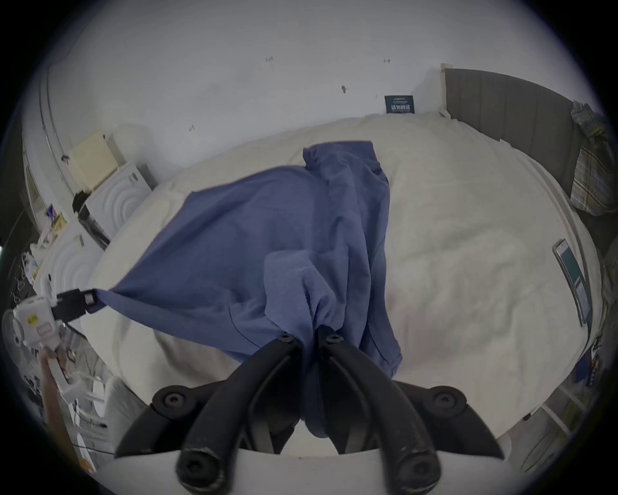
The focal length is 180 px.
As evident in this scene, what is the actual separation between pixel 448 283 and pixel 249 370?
0.701ft

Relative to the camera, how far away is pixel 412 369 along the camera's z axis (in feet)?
0.422

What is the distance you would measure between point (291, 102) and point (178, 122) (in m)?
0.790

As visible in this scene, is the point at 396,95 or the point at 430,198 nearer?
the point at 430,198

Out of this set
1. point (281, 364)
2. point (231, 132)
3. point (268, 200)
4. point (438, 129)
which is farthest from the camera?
point (231, 132)

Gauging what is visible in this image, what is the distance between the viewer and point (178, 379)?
157 millimetres

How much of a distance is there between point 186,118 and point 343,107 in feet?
3.265

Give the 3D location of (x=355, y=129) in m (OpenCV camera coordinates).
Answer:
(0.183, -0.460, 0.603)

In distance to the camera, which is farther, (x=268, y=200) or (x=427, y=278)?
(x=268, y=200)

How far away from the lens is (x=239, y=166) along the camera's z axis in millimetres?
597

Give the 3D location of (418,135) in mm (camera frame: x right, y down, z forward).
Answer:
(357, -366, 452)

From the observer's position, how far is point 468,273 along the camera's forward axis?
166 millimetres

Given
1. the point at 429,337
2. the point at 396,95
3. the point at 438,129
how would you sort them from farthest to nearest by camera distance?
the point at 396,95, the point at 438,129, the point at 429,337

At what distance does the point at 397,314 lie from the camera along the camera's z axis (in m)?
0.168

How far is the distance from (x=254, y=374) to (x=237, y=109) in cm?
121.5

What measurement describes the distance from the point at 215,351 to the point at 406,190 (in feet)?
1.253

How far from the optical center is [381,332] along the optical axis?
149 mm

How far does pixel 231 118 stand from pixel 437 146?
3.537ft

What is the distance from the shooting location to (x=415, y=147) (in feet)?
1.289

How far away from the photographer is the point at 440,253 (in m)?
0.195

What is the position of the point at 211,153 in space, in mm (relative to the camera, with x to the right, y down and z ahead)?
(-666, -640, 1032)

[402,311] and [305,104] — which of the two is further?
[305,104]

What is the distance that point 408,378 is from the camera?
0.410 feet
